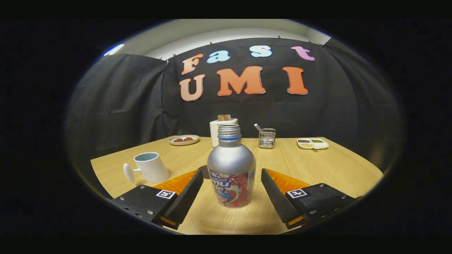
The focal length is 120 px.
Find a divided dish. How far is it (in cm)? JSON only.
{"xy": [313, 143], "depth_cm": 49.2}
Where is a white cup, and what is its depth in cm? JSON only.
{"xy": [151, 167], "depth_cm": 24.0}
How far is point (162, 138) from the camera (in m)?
0.992
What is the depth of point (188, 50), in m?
0.864
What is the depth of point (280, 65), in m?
0.671
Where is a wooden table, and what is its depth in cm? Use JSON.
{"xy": [317, 165], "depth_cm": 28.7}
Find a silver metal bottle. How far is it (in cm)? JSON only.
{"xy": [231, 165], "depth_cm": 14.4}
